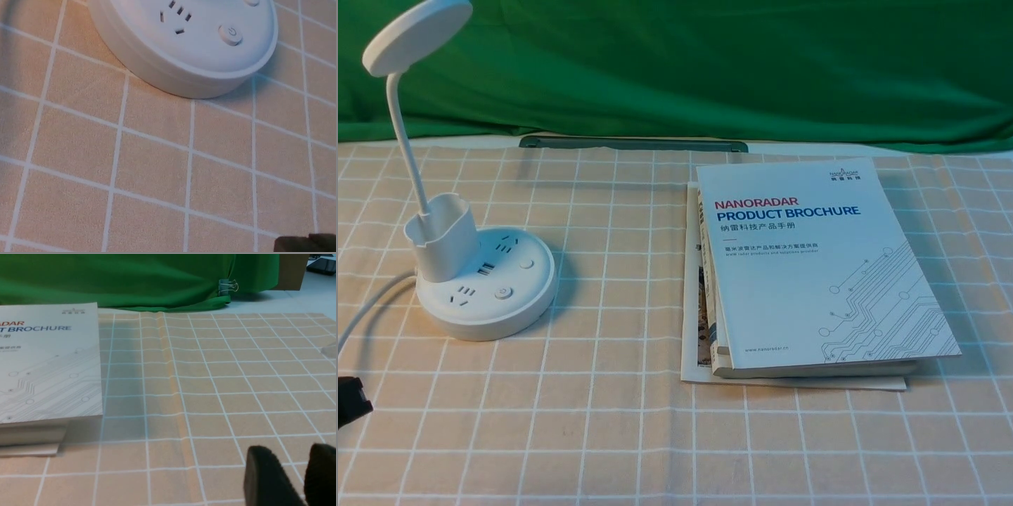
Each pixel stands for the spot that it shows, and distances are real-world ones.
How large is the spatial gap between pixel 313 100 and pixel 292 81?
0.073 feet

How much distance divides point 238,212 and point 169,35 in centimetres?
11.3

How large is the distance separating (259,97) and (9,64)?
174 mm

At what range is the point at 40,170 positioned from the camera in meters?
0.237

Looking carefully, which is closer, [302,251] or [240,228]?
[302,251]

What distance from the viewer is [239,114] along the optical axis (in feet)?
1.064

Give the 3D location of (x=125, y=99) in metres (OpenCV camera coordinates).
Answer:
(-0.025, -0.016, 0.283)

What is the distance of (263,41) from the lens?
12.56 inches

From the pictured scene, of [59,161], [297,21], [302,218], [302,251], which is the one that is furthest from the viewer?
[297,21]

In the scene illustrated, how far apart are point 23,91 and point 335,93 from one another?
24.7 cm

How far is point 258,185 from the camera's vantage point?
307mm

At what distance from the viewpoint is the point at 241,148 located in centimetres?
31.3

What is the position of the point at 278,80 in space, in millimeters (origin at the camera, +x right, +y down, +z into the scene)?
(80, -33, 358)

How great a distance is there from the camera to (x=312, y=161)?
13.43 inches

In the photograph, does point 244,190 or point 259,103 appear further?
point 259,103

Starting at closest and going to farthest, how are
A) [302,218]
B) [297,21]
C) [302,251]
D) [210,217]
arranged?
[302,251] → [210,217] → [302,218] → [297,21]

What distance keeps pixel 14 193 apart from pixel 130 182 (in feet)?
0.213

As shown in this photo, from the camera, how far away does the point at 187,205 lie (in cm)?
27.4

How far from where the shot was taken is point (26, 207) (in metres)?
0.226

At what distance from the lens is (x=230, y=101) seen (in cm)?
32.6

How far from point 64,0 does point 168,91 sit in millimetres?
84

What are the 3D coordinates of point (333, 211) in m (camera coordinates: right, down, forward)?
(0.112, 0.058, 0.332)

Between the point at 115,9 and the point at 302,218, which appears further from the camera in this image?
the point at 302,218
